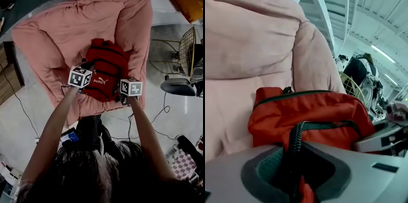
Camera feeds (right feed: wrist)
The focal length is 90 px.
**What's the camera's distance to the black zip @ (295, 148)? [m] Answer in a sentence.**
The camera is separated from the black zip @ (295, 148) by 0.090 m.

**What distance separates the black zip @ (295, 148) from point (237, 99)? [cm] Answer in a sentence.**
A string stretched from the black zip @ (295, 148) to point (237, 99) would measure 14.1 cm.

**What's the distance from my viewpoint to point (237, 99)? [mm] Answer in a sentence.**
Point (237, 99) has a depth from the camera of 134 mm.

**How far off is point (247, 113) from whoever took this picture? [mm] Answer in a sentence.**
Looking through the camera, point (247, 113) is about 155 mm away.

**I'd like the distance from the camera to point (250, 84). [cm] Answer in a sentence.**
The range from the camera to point (250, 84) is 15.7 cm.

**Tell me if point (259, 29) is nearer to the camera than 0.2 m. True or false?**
true

